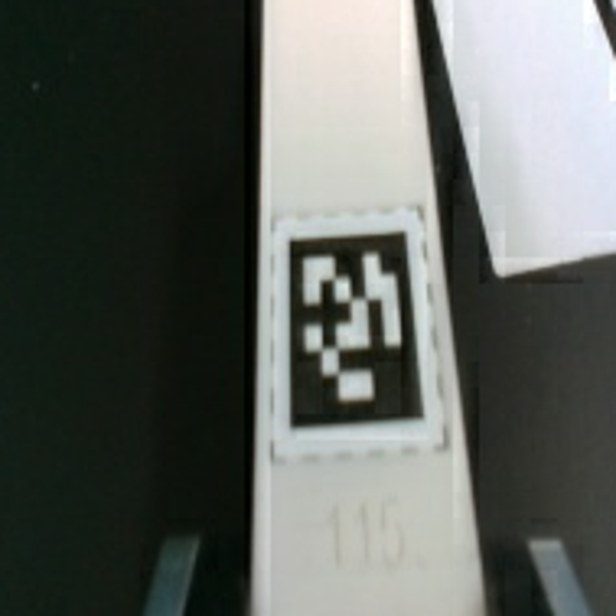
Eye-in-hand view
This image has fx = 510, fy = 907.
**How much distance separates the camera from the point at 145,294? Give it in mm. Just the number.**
119

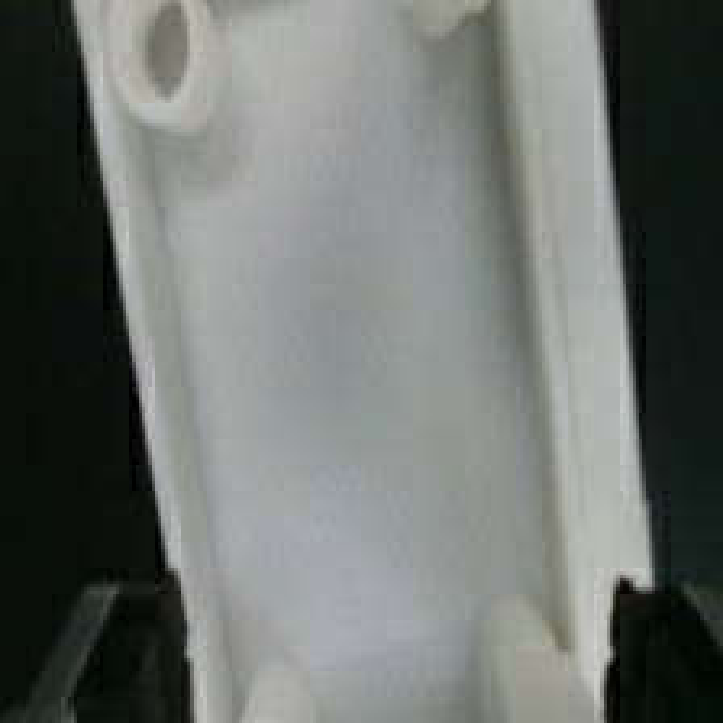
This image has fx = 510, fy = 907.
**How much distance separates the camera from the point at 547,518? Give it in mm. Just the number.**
207

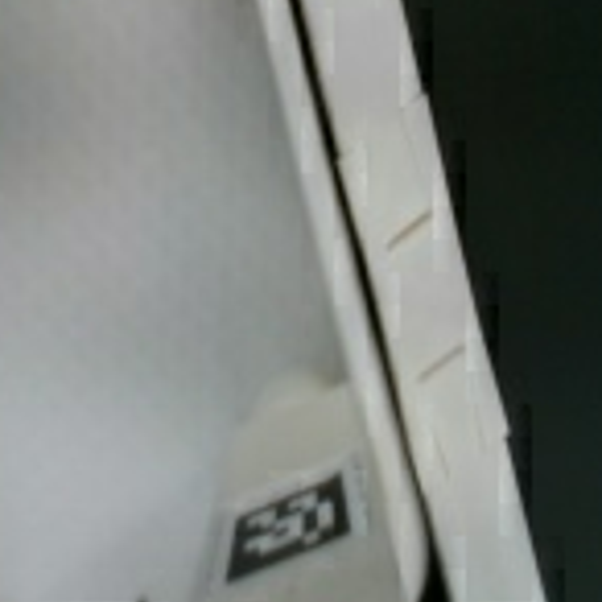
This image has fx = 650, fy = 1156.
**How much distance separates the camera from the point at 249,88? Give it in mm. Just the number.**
180

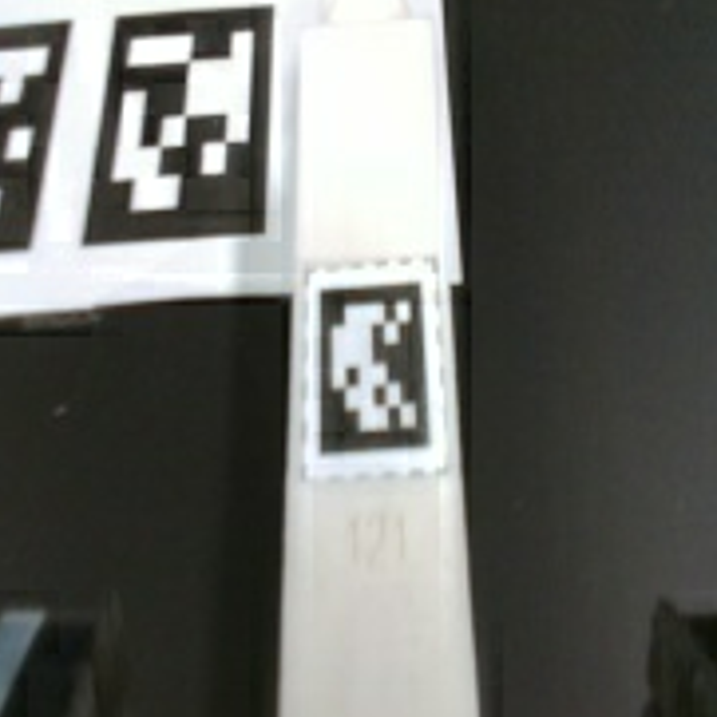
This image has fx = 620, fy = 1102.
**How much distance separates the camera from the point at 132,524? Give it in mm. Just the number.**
140

